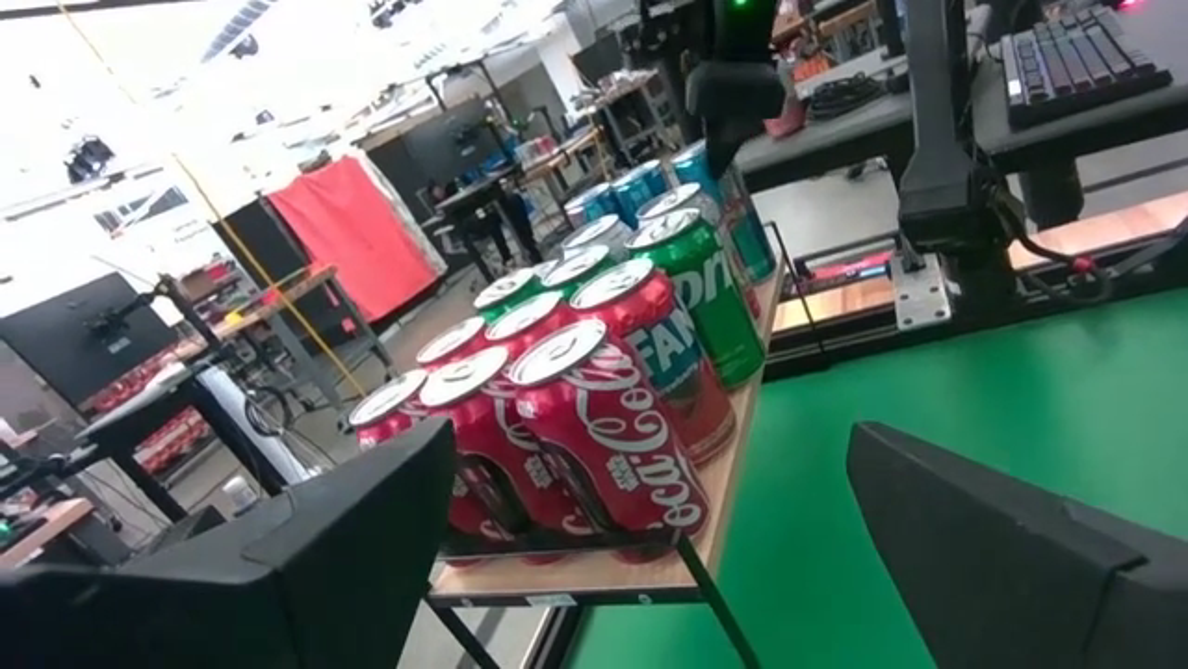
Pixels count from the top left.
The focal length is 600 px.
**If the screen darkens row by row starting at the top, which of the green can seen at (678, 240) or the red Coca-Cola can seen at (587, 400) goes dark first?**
The green can

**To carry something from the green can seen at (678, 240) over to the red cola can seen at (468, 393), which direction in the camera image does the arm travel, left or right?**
Left

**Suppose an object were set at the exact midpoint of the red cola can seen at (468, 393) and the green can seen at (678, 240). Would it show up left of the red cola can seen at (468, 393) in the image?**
No

